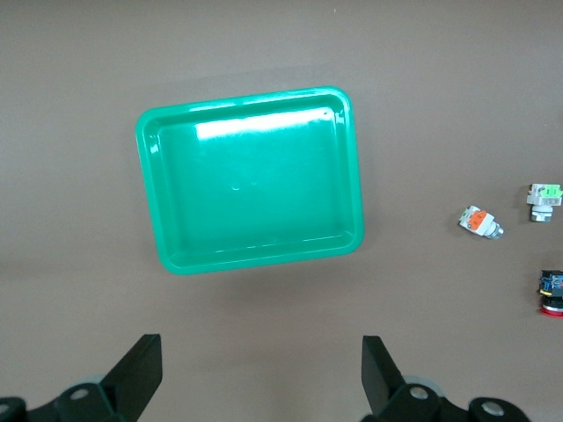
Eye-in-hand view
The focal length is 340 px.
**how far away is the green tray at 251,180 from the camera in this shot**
Looks like 21.9 inches.

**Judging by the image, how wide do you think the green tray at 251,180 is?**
My estimate is 13.0 inches.

